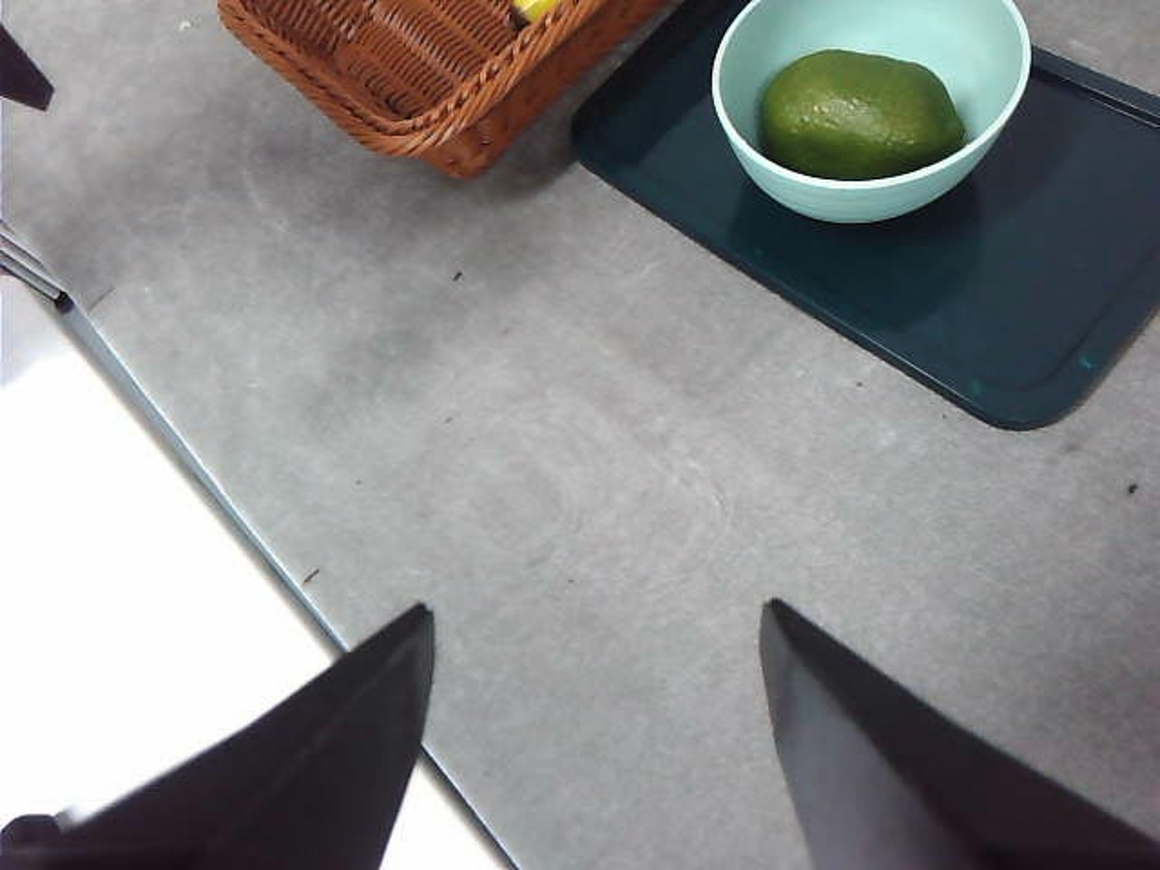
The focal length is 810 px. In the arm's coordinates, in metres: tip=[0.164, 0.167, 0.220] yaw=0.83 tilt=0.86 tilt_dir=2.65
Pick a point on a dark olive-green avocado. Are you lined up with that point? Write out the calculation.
Dark olive-green avocado: pixel (860, 115)
Spot straight below the gripper: (739, 749)
Gap right in the picture: about 0.068 m
Gap up in the picture: about 0.229 m
Picture right, in the arm's axes = (cos(yaw), sin(yaw)) = (cos(0.83), sin(0.83)) = (0.675, 0.738)
Picture up, in the arm's axes = (-sin(yaw), cos(yaw)) = (-0.738, 0.675)
Move = gap right * picture right + gap up * picture up = 0.068 * (0.675, 0.738) + 0.229 * (-0.738, 0.675) = (-0.123, 0.205) m
Goal = tip + move = (0.164, 0.167) + (-0.123, 0.205) = (0.041, 0.372) m
Distance to move = sqrt((-0.123)^2 + 0.205^2) = 0.239 m
Lined up (within 0.02 m)? 0.239 >= 0.02, so no
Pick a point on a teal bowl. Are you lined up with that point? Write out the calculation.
Teal bowl: pixel (870, 196)
Spot straight below the gripper: (739, 749)
Gap right in the picture: about 0.068 m
Gap up in the picture: about 0.189 m
Picture right, in the arm's axes = (cos(yaw), sin(yaw)) = (cos(0.83), sin(0.83)) = (0.675, 0.738)
Picture up, in the arm's axes = (-sin(yaw), cos(yaw)) = (-0.738, 0.675)
Move = gap right * picture right + gap up * picture up = 0.068 * (0.675, 0.738) + 0.189 * (-0.738, 0.675) = (-0.094, 0.178) m
Goal = tip + move = (0.164, 0.167) + (-0.094, 0.178) = (0.070, 0.345) m
Distance to move = sqrt((-0.094)^2 + 0.178^2) = 0.201 m
Lined up (within 0.02 m)? 0.201 >= 0.02, so no
